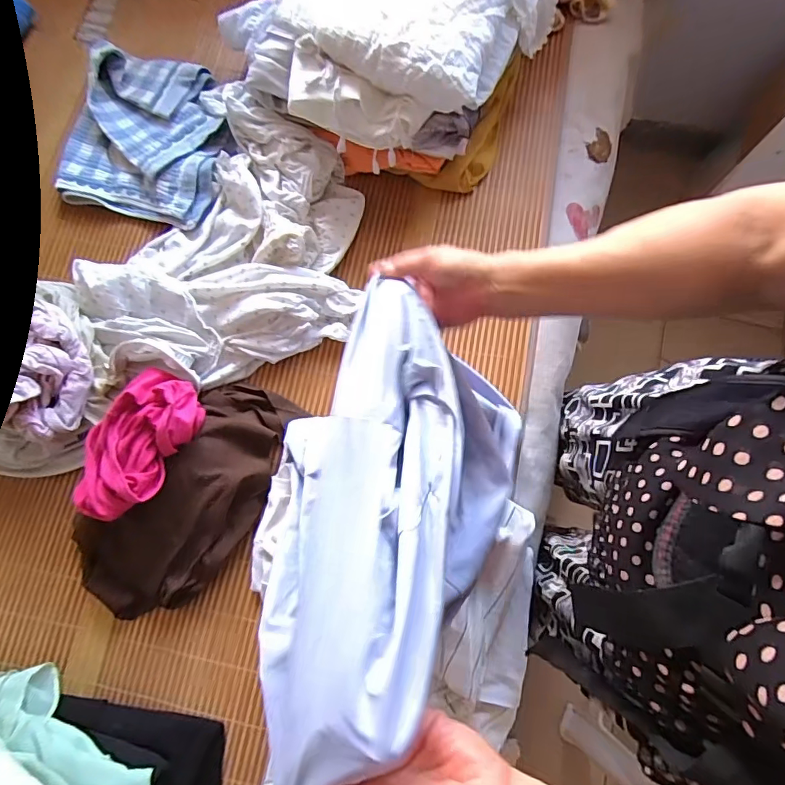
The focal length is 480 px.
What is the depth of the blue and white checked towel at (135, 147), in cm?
72.9
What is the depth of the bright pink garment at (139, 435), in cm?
56.3
